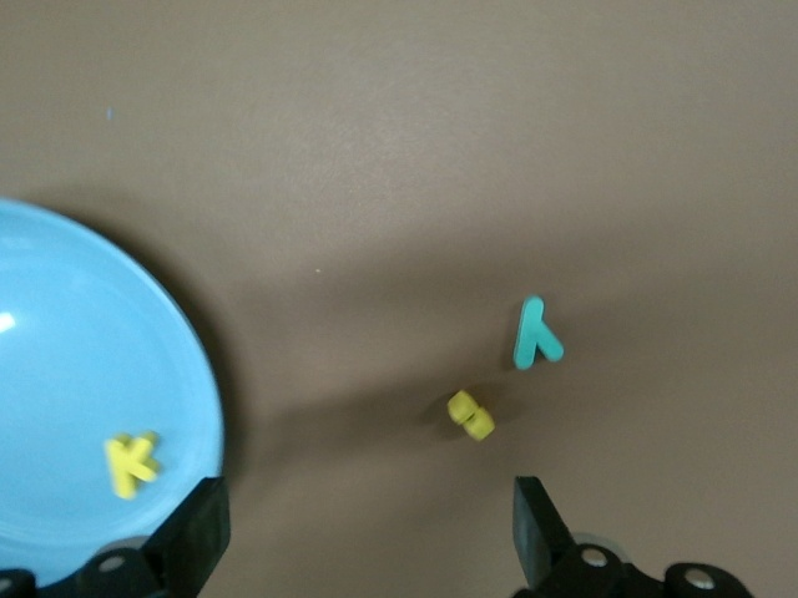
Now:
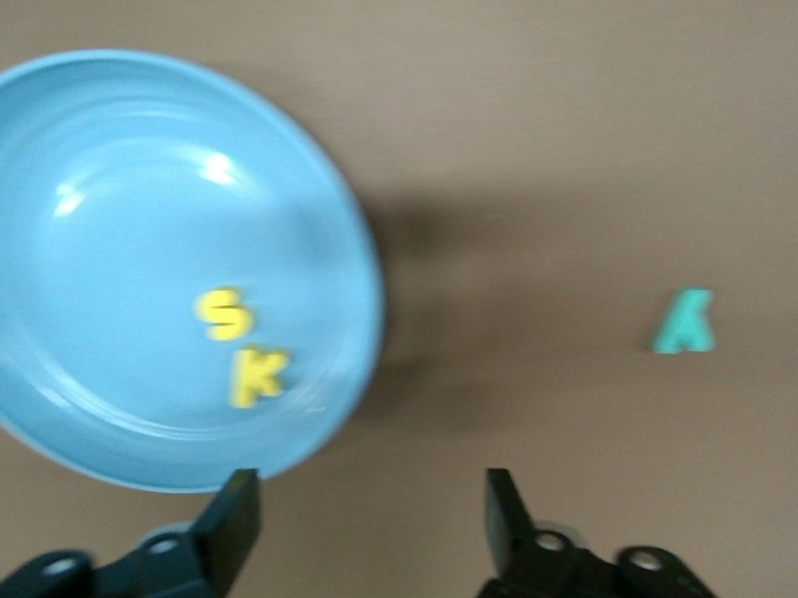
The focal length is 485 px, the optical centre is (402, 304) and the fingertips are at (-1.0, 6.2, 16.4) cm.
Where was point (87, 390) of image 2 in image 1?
out of view
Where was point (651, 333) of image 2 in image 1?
[513, 349]
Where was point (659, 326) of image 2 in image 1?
[517, 340]
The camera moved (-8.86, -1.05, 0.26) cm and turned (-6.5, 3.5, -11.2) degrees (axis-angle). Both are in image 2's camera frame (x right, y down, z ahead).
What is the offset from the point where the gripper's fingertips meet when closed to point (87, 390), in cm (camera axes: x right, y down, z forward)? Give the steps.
Match in image 1: out of view, so can't triangulate
Depth ≈ 23.7 cm
Right of the camera ≈ -15.6 cm
Down from the camera ≈ 4.3 cm
From the fingertips = (right, down, depth) - fingertips = (-15.6, 4.3, 23.7) - (-1.0, 6.2, 16.4) = (-14.6, -1.9, 7.3) cm
Would closing now pinch that exact spot? no
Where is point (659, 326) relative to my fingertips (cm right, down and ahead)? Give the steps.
Match in image 1: (517, 340)
Lens distortion: small
Without the rotation = (517, 340) rotated by (6.5, -3.5, 11.2) degrees = (482, 304)
Shift in x = 482 - 659 = -177 px
Pixels from centre = 482 - 402 = 80 px
Depth = (focal length × move right - pixels from centre × move ahead) / shift = (485 × (-8.86) - 80 × 0.26) / (-177) = (-4297.1 - 20.8) / (-177) = -4317.9 / (-177) = 24.4 cm
Right of the camera = (x - centre x) × depth / focal length = (659 - 402) × 24.4 / 485 = 12.9 cm
Down from the camera = (y - centre y) × depth / focal length = (326 - 304) × 24.4 / 485 = 1.1 cm
From the fingertips = (right, down, depth) - fingertips = (12.9, 1.1, 24.4) - (-1.0, 6.2, 16.4) = (13.9, -5.1, 8.0) cm
Would closing now pinch that exact spot? no
